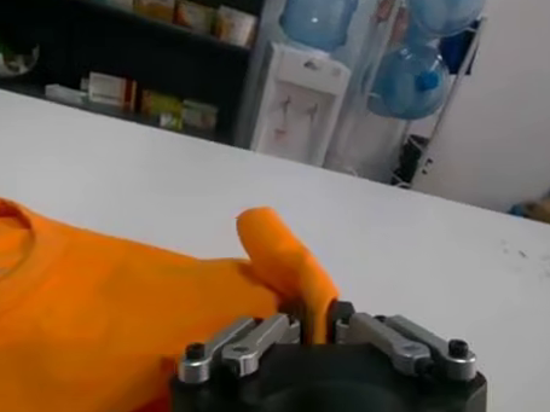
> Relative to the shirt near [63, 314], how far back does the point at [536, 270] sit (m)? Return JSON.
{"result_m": 0.25}
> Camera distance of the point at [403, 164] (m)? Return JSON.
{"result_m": 1.90}
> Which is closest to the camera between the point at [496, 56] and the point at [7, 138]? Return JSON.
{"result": "point at [7, 138]"}
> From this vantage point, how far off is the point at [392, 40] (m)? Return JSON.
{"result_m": 1.50}
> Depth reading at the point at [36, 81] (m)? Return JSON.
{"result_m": 1.66}
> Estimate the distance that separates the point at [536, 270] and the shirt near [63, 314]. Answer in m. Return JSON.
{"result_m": 0.53}
